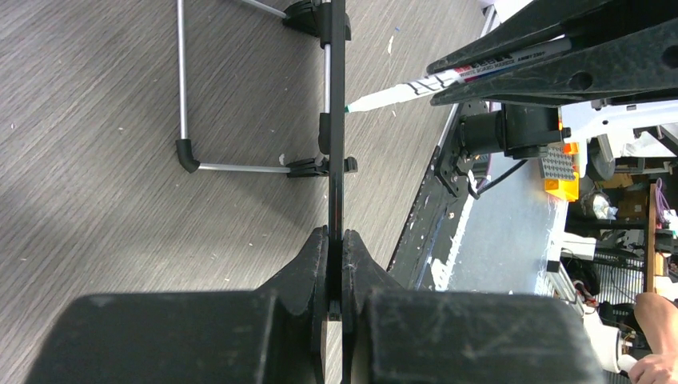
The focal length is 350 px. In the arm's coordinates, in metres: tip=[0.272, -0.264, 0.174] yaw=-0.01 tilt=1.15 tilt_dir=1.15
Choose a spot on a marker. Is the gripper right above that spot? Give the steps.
Marker: pixel (408, 91)
Spot straight below the gripper: (198, 235)
Error right in the picture ≈ 0.054 m
Error up in the picture ≈ 0.081 m
Picture right, in the arm's axes = (cos(yaw), sin(yaw)) = (cos(-0.01), sin(-0.01)) = (1.000, -0.010)
Picture up, in the arm's axes = (-sin(yaw), cos(yaw)) = (0.010, 1.000)
Move = error right · picture right + error up · picture up = 0.054 · (1.000, -0.010) + 0.081 · (0.010, 1.000) = (0.055, 0.080) m
Target = tip + move = (0.272, -0.264) + (0.055, 0.080) = (0.327, -0.184) m
Distance to move = √(0.055² + 0.080²) = 0.097 m
Lined up (within 0.02 m)? 0.097 ≥ 0.02, so no
